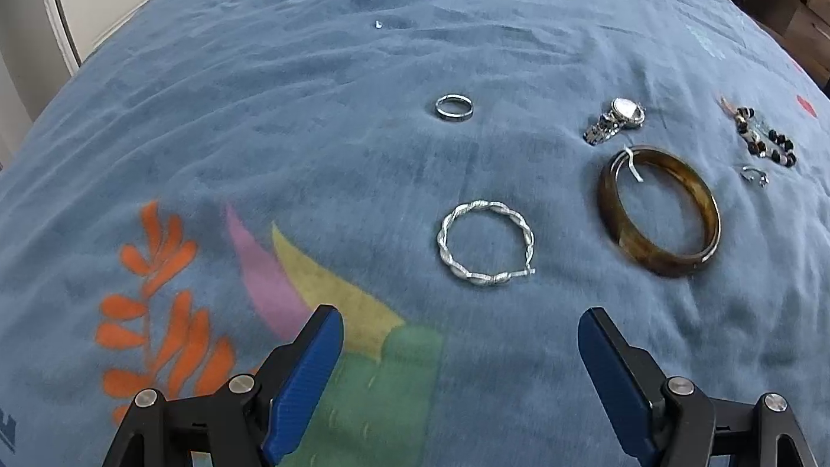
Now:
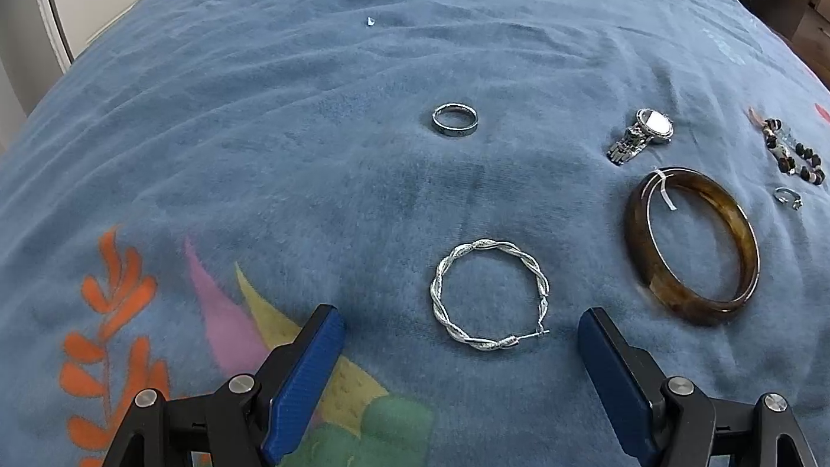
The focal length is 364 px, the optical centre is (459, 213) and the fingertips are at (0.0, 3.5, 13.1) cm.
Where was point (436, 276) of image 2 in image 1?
[442, 229]
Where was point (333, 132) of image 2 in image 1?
[352, 117]
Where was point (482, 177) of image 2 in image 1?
[477, 152]
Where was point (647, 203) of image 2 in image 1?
[616, 175]
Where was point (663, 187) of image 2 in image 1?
[631, 162]
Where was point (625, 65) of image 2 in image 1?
[604, 60]
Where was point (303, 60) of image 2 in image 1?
[321, 57]
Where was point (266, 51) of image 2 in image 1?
[286, 49]
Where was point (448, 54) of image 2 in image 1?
[448, 53]
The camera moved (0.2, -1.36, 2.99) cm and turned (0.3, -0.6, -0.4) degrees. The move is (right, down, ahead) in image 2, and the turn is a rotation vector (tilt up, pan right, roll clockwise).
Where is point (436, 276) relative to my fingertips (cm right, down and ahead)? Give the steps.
Match in image 1: (442, 229)
Lens distortion: small
With the camera's turn undone = (442, 229) rotated by (-0.3, 0.6, 0.4) degrees = (446, 231)
Parallax in y = 231 - 276 = -45 px
Pixels from centre = 231 - 213 = 18 px
Depth = (focal length * move down - pixels from centre * move ahead) / parallax = (364 * (-1.36) - 18 * 2.99) / (-45) = (-495.04 - 53.82) / (-45) = -548.86 / (-45) = 12.2 cm
Right of the camera = (x - centre x) * depth / focal length = (436 - 459) * 12.2 / 364 = -0.8 cm
Down from the camera = (y - centre y) * depth / focal length = (276 - 213) * 12.2 / 364 = 2.1 cm
Offset = (right, down, depth) - fingertips = (-0.8, 2.1, 12.2) - (0.0, 3.5, 13.1) = (-0.8, -1.4, -0.9) cm
Between the fingers? maybe
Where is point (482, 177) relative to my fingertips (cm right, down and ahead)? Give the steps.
Match in image 1: (477, 152)
Lens distortion: small
With the camera's turn undone = (477, 152) rotated by (-0.3, 0.6, 0.4) degrees = (481, 154)
Parallax in y = 154 - 177 = -23 px
Pixels from centre = 154 - 213 = -59 px
Depth = (focal length * move down - pixels from centre * move ahead) / parallax = (364 * (-1.36) - (-59) * 2.99) / (-23) = (-495.04 - (-176.41)) / (-23) = -318.63 / (-23) = 13.9 cm
Right of the camera = (x - centre x) * depth / focal length = (482 - 459) * 13.9 / 364 = 0.9 cm
Down from the camera = (y - centre y) * depth / focal length = (177 - 213) * 13.9 / 364 = -1.4 cm
Offset = (right, down, depth) - fingertips = (0.9, -1.4, 13.9) - (0.0, 3.5, 13.1) = (0.9, -4.9, 0.8) cm
Between the fingers? no
